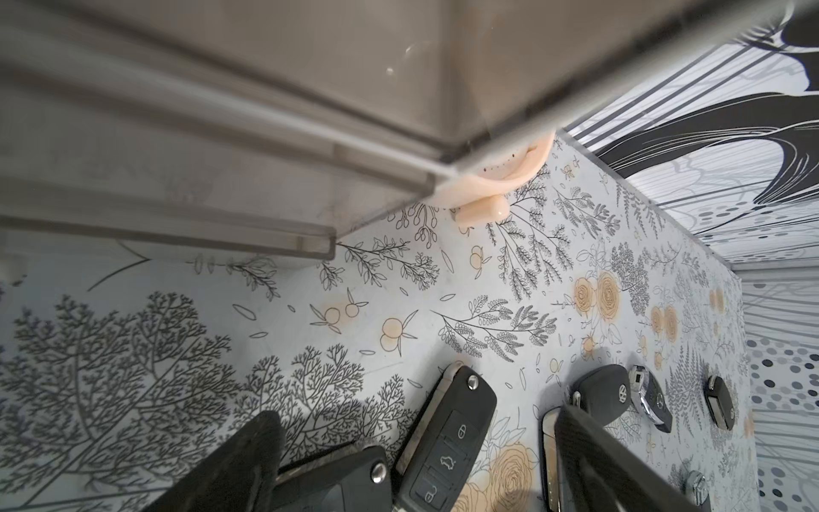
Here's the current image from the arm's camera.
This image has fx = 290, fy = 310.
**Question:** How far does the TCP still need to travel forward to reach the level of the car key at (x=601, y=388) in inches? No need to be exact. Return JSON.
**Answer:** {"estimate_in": 3}

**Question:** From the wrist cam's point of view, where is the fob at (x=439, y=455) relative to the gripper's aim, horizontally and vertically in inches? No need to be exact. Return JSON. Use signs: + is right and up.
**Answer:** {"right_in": 0, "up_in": -2}

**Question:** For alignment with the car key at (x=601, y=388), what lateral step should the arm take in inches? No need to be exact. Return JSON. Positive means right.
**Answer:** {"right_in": 5}

